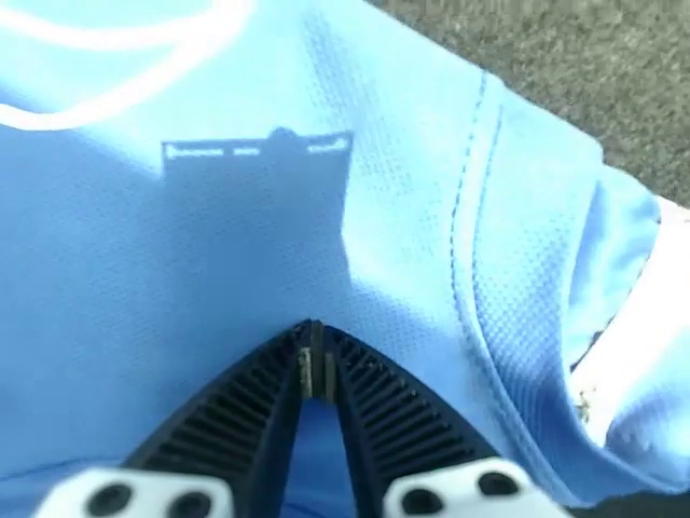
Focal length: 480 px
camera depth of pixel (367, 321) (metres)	0.133
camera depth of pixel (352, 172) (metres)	0.124
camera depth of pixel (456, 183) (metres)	0.126
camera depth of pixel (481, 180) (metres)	0.126
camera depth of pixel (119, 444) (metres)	0.139
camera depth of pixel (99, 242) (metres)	0.124
